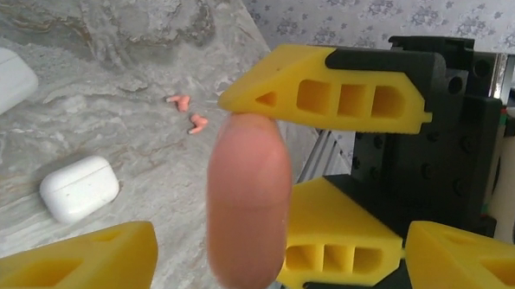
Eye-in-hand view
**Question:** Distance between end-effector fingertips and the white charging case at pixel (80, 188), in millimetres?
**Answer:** around 247 millimetres

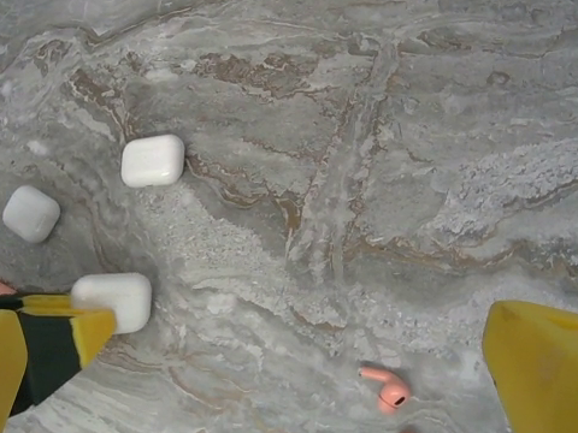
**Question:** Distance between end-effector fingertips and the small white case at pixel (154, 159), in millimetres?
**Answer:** around 321 millimetres

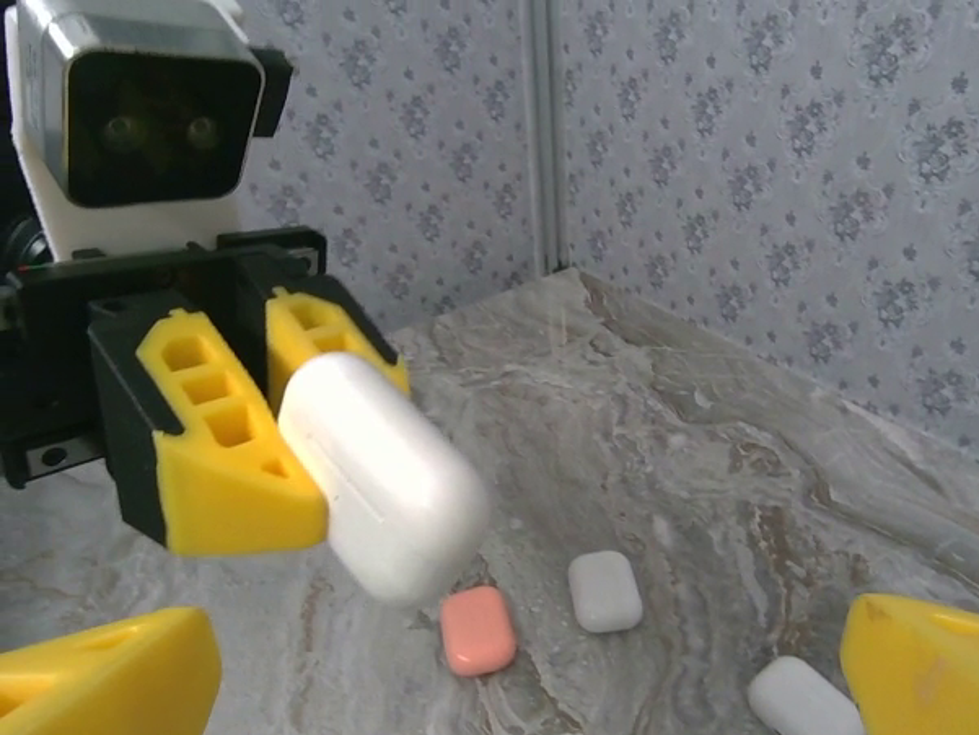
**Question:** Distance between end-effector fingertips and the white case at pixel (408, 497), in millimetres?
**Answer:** around 47 millimetres

